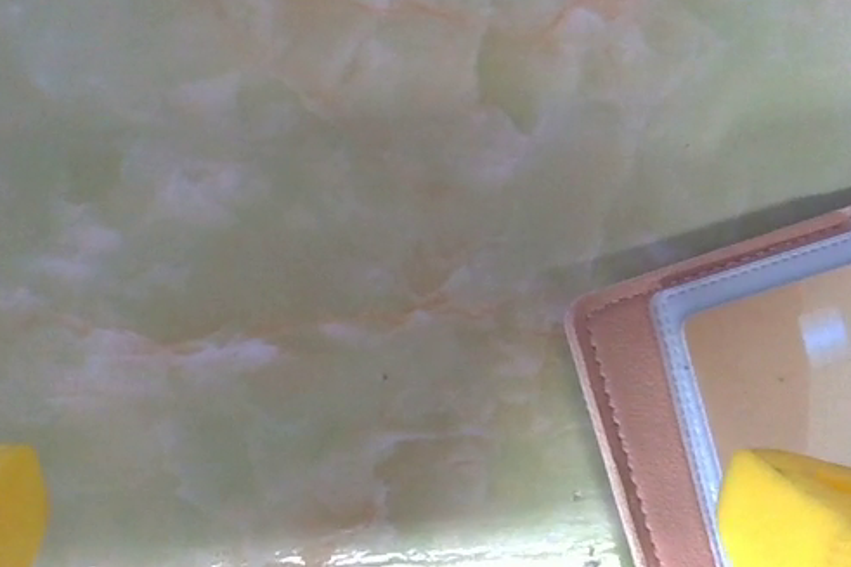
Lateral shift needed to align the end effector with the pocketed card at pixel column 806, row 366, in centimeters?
7.9 right
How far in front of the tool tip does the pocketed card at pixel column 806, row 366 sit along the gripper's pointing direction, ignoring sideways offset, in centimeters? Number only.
3.0
